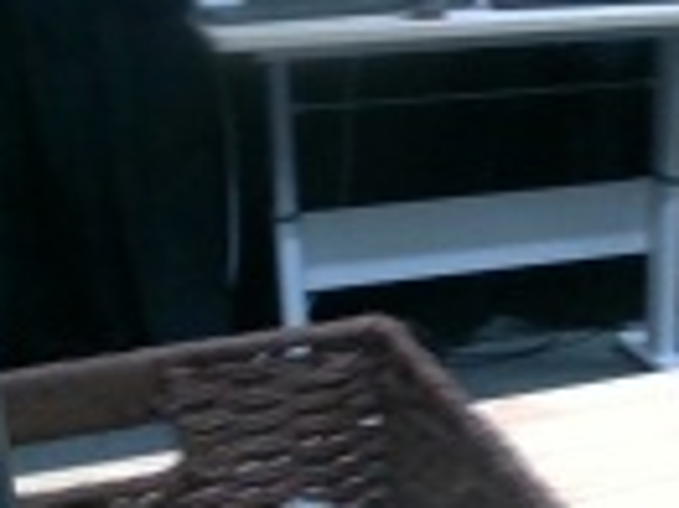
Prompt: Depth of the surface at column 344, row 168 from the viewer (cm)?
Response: 212 centimeters

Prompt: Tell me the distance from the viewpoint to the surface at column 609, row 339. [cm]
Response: 234 centimeters

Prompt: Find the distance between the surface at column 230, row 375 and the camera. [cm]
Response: 44 centimeters

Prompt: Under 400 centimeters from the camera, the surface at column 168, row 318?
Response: yes

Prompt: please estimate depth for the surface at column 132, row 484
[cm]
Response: 44 centimeters

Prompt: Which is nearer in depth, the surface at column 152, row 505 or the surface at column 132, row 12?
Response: the surface at column 152, row 505

